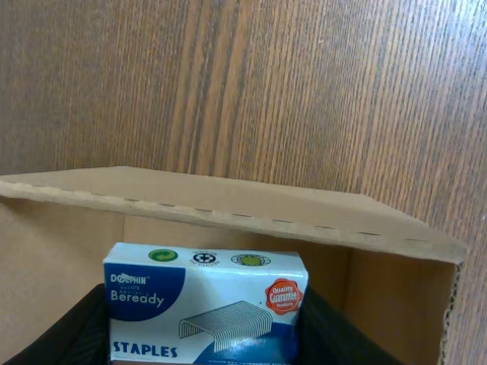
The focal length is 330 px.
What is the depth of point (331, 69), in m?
0.17
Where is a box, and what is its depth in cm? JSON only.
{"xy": [203, 303], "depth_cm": 8.1}
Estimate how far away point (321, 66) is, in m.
0.17
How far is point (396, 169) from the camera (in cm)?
16.4
